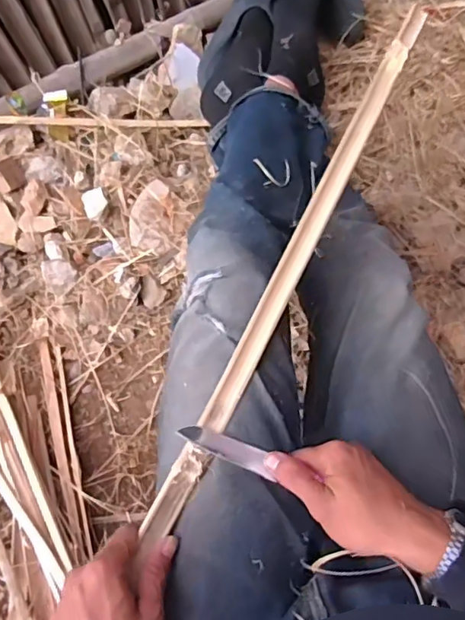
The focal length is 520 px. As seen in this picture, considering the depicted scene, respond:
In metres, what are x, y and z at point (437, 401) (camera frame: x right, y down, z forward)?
(0.201, 0.090, 0.499)

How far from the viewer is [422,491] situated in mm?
455

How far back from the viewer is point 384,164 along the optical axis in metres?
0.863

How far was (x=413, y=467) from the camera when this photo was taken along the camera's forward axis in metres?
0.467

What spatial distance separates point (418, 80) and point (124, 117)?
493 millimetres

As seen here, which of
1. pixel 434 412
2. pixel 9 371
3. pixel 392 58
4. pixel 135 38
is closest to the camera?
pixel 434 412

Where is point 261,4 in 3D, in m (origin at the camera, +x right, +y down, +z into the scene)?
(0.050, -0.500, 0.864)

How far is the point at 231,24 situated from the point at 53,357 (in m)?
0.620

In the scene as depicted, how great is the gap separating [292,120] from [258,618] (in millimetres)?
592

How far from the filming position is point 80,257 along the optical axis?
2.811ft

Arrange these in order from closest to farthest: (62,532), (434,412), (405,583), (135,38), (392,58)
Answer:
(405,583) → (434,412) → (392,58) → (62,532) → (135,38)

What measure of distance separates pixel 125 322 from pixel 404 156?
0.529 meters

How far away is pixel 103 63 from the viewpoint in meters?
0.881

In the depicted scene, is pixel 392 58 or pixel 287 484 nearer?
pixel 287 484

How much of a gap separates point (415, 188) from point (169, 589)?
26.77 inches

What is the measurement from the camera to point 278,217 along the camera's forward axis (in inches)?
23.18

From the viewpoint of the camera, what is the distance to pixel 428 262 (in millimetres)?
795

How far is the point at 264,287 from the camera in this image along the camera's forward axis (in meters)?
0.493

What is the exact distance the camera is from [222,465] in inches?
17.43

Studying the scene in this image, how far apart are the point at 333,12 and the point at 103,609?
0.861m

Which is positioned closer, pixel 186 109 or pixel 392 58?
pixel 392 58

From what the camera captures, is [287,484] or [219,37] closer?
[287,484]

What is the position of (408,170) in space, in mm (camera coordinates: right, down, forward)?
(292, -229, 850)
